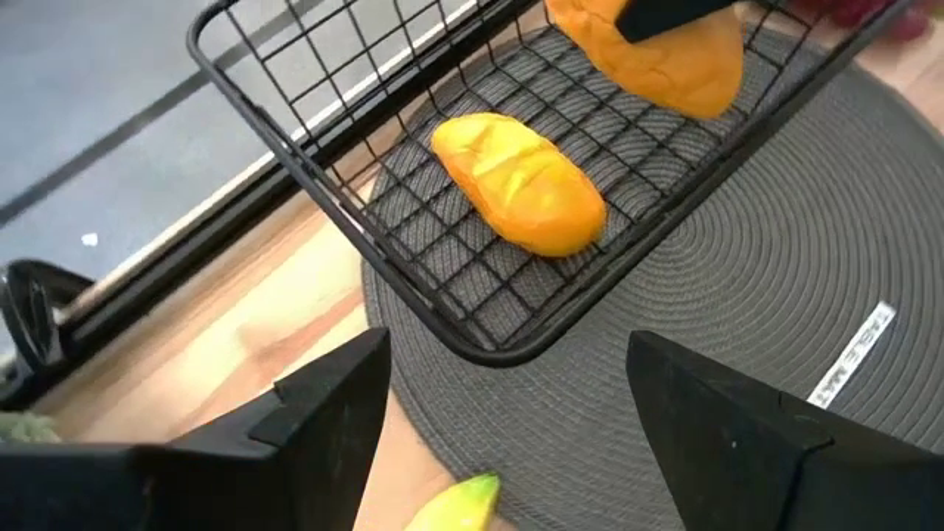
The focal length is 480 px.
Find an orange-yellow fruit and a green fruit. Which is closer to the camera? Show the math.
Orange-yellow fruit: pixel (533, 193), depth: about 25.2 cm
Green fruit: pixel (466, 502), depth: about 22.5 cm
Compare the depths: 22.5 < 25.2
Answer: green fruit
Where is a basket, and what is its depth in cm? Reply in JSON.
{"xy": [440, 59], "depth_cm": 34.6}
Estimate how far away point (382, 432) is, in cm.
26.2
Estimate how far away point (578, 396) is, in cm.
25.9
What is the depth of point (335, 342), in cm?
28.4
